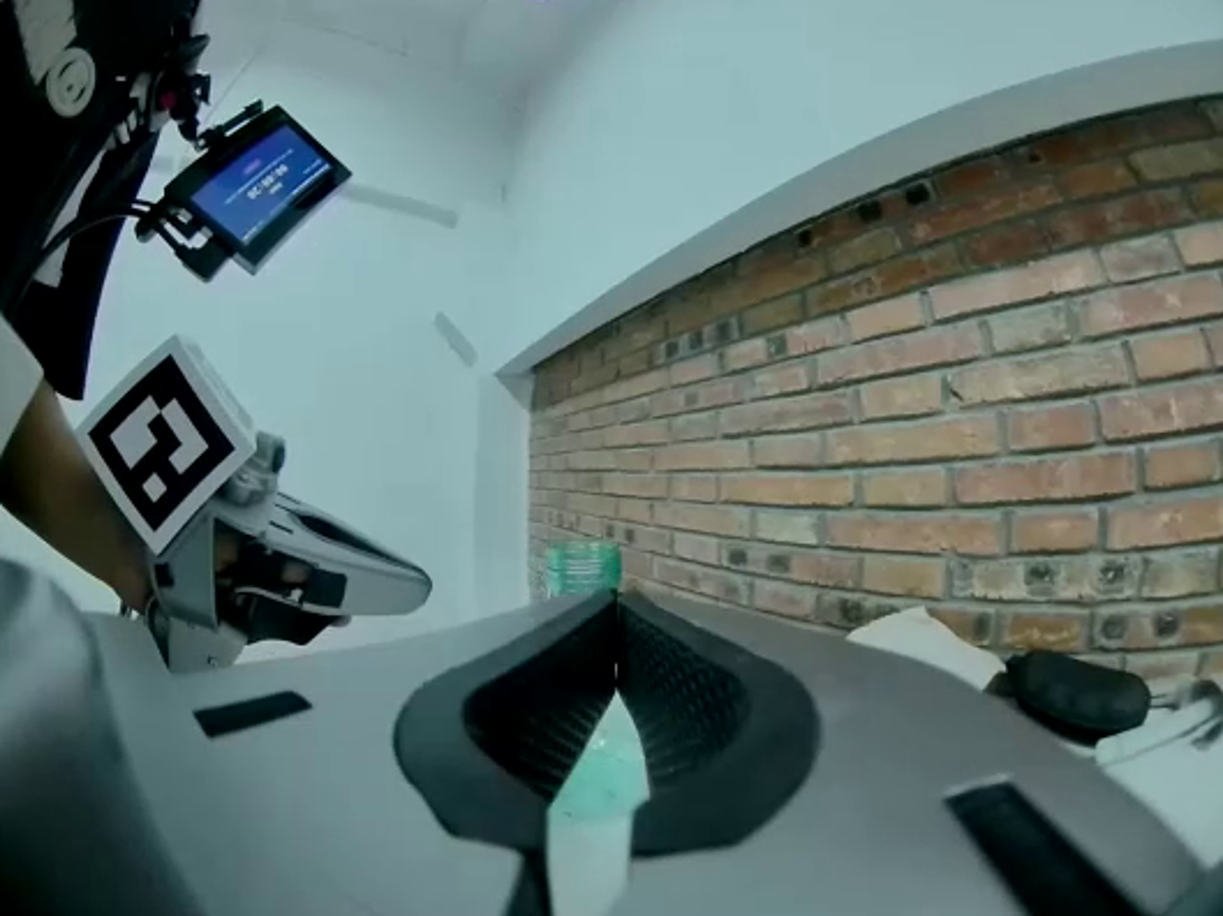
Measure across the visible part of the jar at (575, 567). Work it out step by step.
Actual span ≈ 5.8 cm
Opposite edges: (546, 567), (620, 567)
Span in pixels = 620 − 546 = 74 px
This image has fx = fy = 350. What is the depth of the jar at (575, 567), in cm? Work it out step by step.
Depth = focal length × actual span ÷ span in pixels = 350 × 5.8 ÷ 74 = 27.4 cm
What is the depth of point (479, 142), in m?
1.393
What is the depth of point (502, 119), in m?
1.470
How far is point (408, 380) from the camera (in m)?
1.166
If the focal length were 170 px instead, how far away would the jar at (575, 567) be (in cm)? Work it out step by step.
Depth = focal length × actual span ÷ span in pixels = 170 × 5.8 ÷ 74 = 13.3 cm
